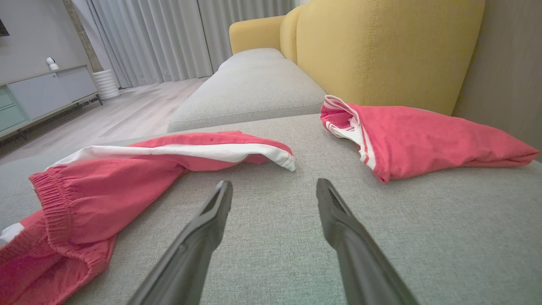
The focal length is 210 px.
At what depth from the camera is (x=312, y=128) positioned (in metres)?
0.370

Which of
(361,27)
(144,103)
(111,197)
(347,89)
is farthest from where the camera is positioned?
(144,103)

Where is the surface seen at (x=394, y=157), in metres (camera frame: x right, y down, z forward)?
(0.139, -0.014, 0.232)

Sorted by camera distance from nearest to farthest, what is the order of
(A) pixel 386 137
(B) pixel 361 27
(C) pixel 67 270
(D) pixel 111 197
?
(C) pixel 67 270 < (D) pixel 111 197 < (A) pixel 386 137 < (B) pixel 361 27

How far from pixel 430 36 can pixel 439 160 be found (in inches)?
17.13

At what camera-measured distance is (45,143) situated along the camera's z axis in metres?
1.687

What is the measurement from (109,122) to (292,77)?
197.8cm

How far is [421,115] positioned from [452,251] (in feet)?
0.652

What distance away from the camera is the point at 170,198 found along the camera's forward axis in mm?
243

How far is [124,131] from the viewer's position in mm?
1669

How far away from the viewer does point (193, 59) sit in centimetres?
347.9

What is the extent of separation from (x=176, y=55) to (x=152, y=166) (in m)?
3.954

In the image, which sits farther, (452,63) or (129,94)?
(129,94)

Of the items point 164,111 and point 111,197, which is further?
point 164,111

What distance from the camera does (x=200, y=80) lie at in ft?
11.123

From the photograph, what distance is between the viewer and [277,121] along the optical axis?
0.433m

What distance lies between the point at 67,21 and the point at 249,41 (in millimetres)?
2477

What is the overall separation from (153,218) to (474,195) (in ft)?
1.112

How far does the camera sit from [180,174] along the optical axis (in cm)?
26.1

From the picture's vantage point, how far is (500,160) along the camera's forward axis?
236 millimetres

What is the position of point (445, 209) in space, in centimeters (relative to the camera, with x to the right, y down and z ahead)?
(17.1, 3.9, 19.9)

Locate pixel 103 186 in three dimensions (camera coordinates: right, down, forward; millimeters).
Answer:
(-160, 16, 197)

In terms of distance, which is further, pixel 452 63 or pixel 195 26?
pixel 195 26
